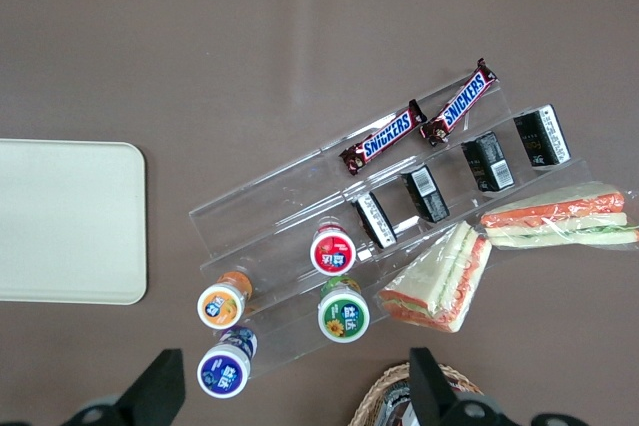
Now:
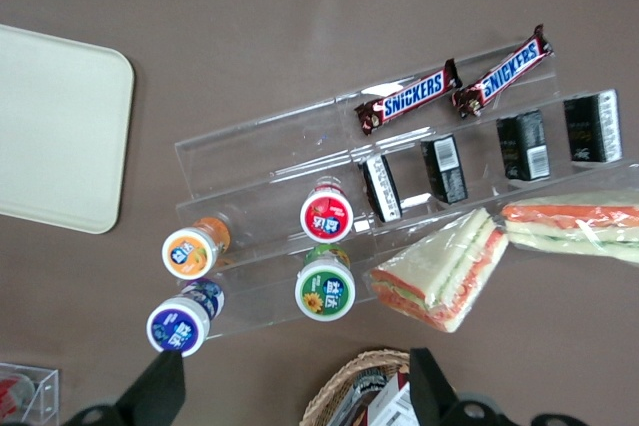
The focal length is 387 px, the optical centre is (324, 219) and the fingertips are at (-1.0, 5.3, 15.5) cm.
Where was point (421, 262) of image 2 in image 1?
[420, 277]
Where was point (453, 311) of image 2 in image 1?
[453, 313]
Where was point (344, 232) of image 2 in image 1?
[350, 263]
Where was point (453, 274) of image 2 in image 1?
[448, 282]
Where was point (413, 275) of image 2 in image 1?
[415, 289]
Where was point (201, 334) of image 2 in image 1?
[245, 373]
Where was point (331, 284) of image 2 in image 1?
[347, 309]
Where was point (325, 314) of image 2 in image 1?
[347, 336]
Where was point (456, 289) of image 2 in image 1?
[452, 294]
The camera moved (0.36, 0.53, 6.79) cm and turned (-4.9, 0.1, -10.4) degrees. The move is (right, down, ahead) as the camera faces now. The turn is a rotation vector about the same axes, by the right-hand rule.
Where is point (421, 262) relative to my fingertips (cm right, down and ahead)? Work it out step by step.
In image 1: (420, 277)
Lens distortion: small
Without the rotation = (420, 277) rotated by (4.9, -0.1, 10.4) degrees = (409, 260)
Disparity in x = 409 - 421 = -12 px
Pixels from centre = 409 - 324 = 85 px
Depth = (focal length * move right - pixels from centre * move ahead) / disparity = (387 * 0.36 - 85 * 6.79) / (-12) = (139.32 - 577.15) / (-12) = -437.83 / (-12) = 36.5 cm
Right of the camera = (x - centre x) * depth / focal length = (421 - 324) * 36.5 / 387 = 9.1 cm
Down from the camera = (y - centre y) * depth / focal length = (262 - 219) * 36.5 / 387 = 4.1 cm
From the fingertips = (right, down, depth) - fingertips = (9.1, 4.1, 36.5) - (-1.0, 5.3, 15.5) = (10.1, -1.2, 21.0) cm
Between the fingers? no
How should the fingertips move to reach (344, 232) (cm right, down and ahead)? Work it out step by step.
In image 1: (350, 263)
Lens distortion: small
Without the rotation = (350, 263) rotated by (4.9, -0.1, 10.4) degrees = (344, 234)
Disparity in y = 234 - 232 = 2 px, too small to triangulate
Depth ~ 40.5 cm
Right of the camera = (x - centre x) * depth / focal length = (344 - 324) * 40.5 / 387 = 2.1 cm
Down from the camera = (y - centre y) * depth / focal length = (232 - 219) * 40.5 / 387 = 1.4 cm
From the fingertips = (right, down, depth) - fingertips = (2.1, 1.4, 40.5) - (-1.0, 5.3, 15.5) = (3.1, -3.9, 25.0) cm
Between the fingers? no
